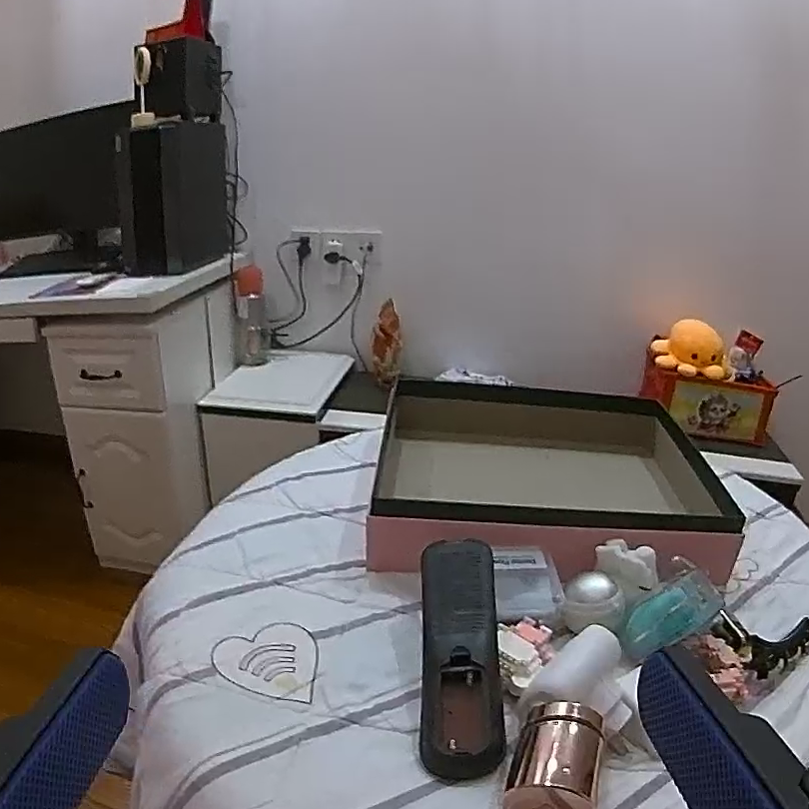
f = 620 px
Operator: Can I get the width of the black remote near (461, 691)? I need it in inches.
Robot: Looks like 1.6 inches.
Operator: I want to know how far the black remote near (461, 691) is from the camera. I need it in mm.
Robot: About 314 millimeters from the camera.
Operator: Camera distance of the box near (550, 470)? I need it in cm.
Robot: I'd estimate 57.2 centimeters.
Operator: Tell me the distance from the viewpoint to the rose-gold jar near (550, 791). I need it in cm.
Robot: Roughly 24.3 centimeters.
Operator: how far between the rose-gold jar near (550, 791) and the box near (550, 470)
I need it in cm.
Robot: Approximately 37.0 centimeters.
